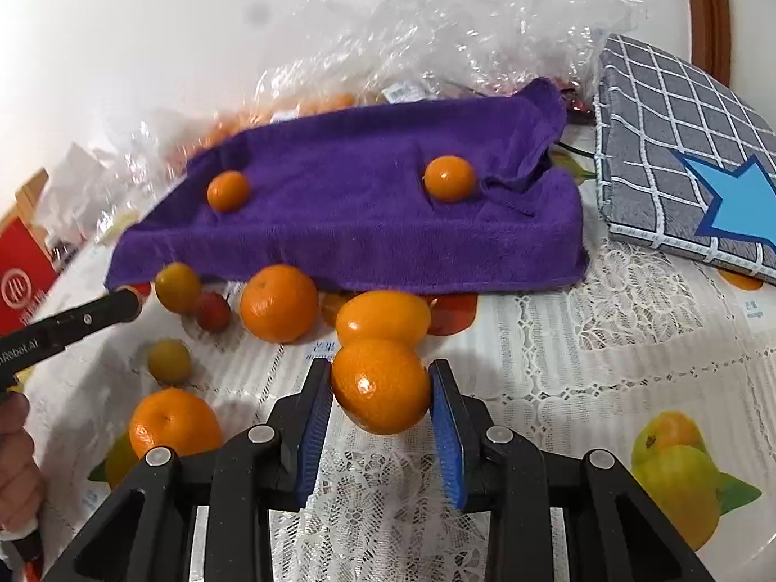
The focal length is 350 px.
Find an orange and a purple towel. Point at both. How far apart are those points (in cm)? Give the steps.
Orange: pixel (278, 305), depth ≈ 15.9 cm
Purple towel: pixel (340, 206), depth ≈ 25.2 cm
Offset in the image plane ≈ 6.9 cm
Depth offset = 25.2 - 15.9 = 9.3 cm
Distance = √(offset in the image plane² + depth offset²) = √(6.9² + 9.3²) = 11.6 cm
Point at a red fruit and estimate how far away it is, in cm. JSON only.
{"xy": [212, 313], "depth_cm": 18.4}
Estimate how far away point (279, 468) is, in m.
0.069
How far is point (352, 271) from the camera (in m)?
0.179
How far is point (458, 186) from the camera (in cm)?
20.9
